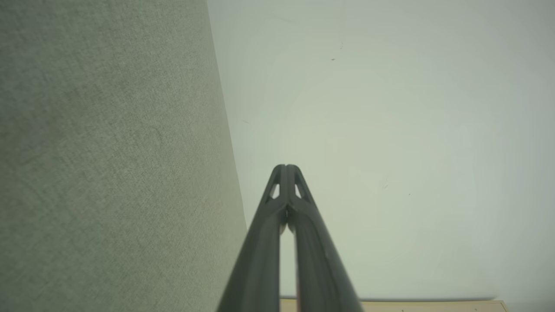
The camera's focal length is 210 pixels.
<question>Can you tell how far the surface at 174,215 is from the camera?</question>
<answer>21.9 centimetres</answer>
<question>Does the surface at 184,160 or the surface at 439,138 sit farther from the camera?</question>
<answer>The surface at 439,138</answer>
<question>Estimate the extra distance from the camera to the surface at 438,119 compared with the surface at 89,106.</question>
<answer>47.7 centimetres</answer>
